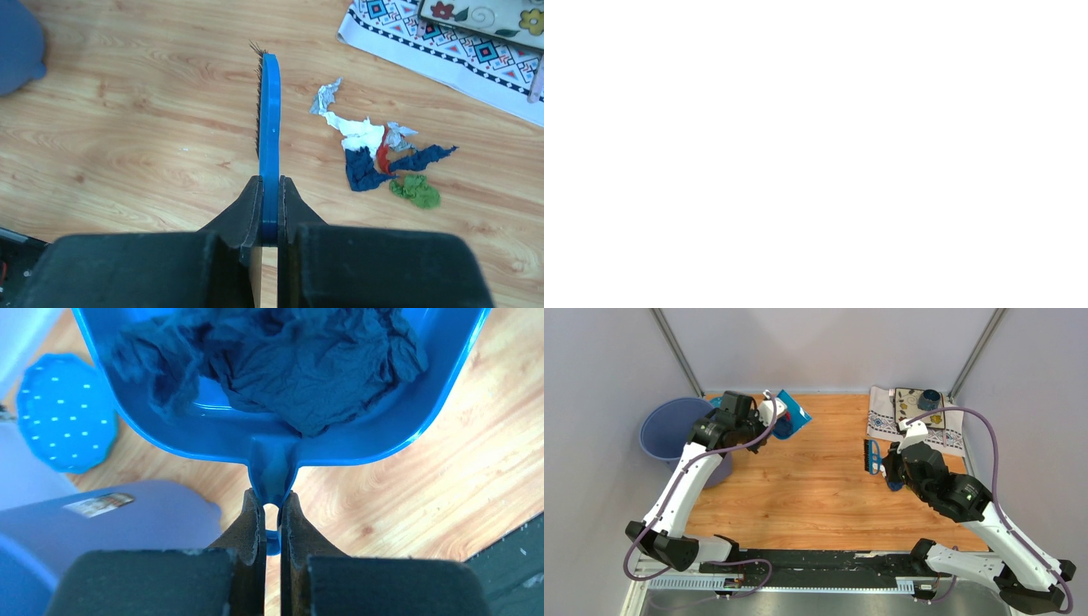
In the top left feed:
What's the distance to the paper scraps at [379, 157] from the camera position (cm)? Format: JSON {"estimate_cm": 42.0}
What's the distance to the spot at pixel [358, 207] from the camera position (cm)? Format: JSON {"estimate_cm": 42.4}
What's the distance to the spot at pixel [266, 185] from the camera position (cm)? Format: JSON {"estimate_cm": 12.5}
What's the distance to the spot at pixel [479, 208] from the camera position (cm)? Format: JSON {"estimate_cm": 40.5}
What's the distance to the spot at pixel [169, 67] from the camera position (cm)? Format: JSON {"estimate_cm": 50.9}
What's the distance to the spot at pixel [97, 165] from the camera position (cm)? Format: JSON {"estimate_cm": 48.4}
